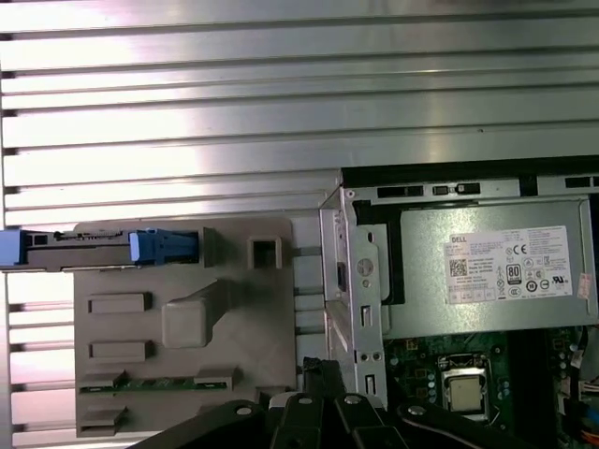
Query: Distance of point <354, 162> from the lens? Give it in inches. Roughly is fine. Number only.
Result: 15
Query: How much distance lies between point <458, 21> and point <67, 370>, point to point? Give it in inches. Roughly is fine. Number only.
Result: 21
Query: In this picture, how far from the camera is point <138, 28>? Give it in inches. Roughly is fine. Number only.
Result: 15
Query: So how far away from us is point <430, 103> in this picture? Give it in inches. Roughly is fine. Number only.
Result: 15
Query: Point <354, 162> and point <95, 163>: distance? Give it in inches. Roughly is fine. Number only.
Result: 10
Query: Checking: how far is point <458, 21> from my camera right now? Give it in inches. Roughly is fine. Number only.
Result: 15
